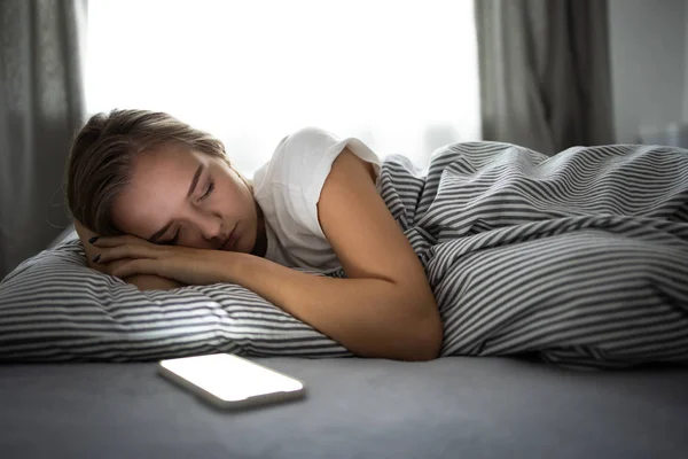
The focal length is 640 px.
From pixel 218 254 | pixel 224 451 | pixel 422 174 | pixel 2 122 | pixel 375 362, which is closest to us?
pixel 224 451

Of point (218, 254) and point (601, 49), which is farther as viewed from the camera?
point (601, 49)

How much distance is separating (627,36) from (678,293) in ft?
6.68

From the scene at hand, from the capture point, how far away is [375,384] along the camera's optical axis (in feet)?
2.48

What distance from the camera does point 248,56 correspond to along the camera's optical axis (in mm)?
2348

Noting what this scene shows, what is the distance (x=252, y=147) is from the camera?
2.37m

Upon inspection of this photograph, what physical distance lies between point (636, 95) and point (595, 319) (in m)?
2.04

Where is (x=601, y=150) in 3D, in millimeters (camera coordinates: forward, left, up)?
(1377, -550, 168)

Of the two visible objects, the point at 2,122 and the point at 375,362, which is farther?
the point at 2,122

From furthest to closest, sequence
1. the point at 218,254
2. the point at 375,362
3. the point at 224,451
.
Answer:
the point at 218,254 → the point at 375,362 → the point at 224,451

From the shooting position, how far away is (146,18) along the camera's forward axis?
90.1 inches

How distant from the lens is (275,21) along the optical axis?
7.72 ft

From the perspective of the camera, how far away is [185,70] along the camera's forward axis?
7.61 feet

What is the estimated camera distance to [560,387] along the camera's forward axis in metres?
0.74

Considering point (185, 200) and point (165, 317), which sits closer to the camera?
point (165, 317)

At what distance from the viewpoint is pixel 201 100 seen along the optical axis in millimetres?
2336

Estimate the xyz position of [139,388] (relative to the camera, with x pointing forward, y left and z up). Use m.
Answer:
(0.77, 0.24, -0.19)

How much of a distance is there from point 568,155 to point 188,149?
0.77 meters

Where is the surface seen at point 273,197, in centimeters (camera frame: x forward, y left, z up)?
(125, 14, 6)

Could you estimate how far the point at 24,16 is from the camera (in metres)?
2.17

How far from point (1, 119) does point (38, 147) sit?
15 centimetres

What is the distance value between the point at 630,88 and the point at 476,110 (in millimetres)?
680

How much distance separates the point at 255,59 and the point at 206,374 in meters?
1.78
